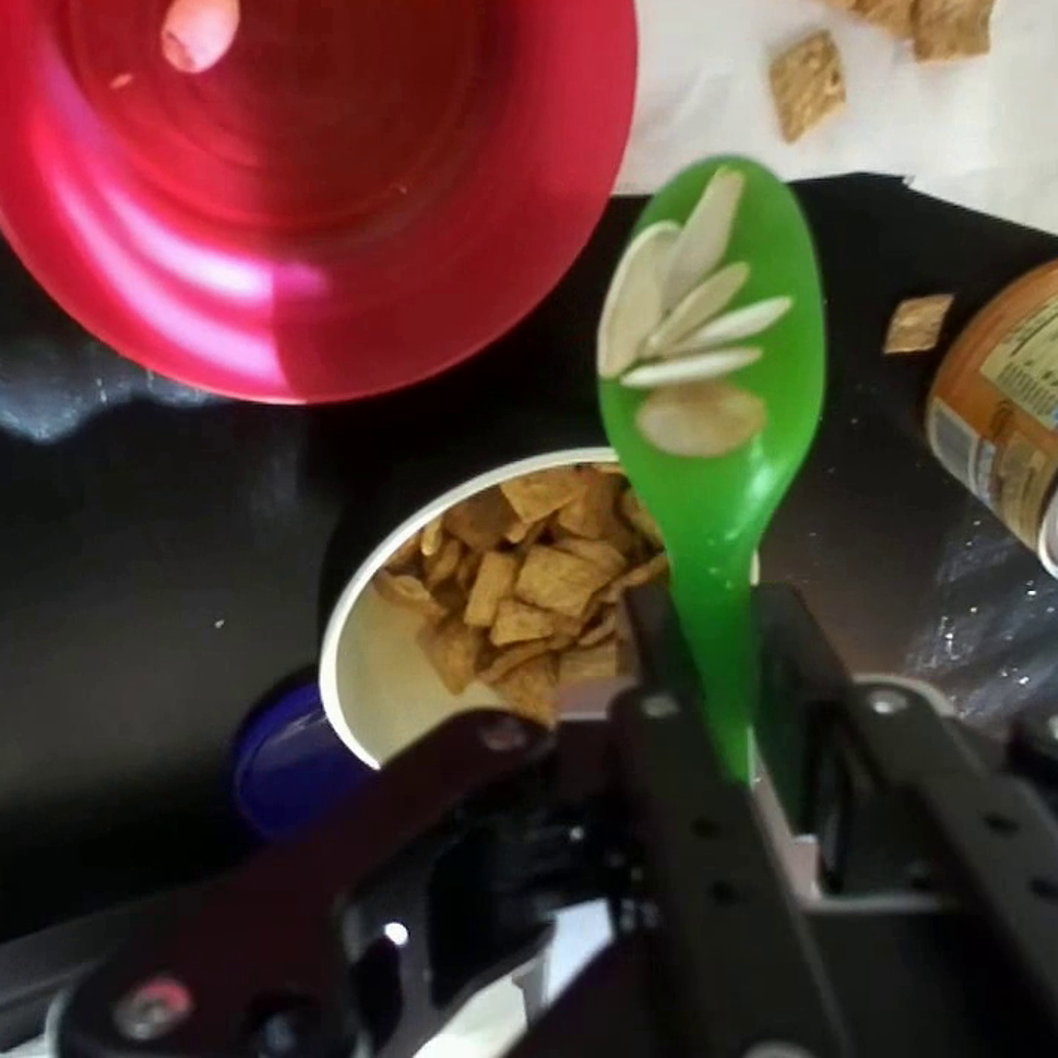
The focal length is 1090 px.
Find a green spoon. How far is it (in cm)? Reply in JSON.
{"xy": [714, 302], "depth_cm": 15.3}
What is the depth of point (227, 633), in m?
0.336
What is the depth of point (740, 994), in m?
0.075
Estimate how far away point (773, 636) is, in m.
0.150
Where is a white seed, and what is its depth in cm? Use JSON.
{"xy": [687, 369], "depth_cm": 15.3}
